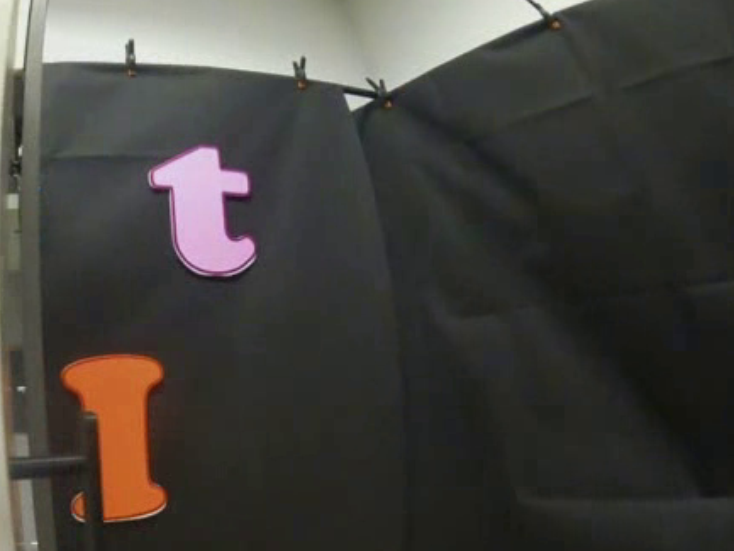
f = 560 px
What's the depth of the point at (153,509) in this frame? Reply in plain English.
The depth of the point at (153,509) is 0.343 m.
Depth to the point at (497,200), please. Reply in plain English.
From the viewpoint of this photo, the point at (497,200) is 0.433 m away.
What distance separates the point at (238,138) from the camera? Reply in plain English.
The estimated depth of the point at (238,138) from the camera is 0.462 m.
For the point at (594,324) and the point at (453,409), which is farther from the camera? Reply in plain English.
Comparing the point at (453,409) and the point at (594,324), the more distant object is the point at (453,409).
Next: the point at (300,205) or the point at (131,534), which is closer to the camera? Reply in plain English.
The point at (300,205) and the point at (131,534) differ in depth, and the closer of them is the point at (131,534).
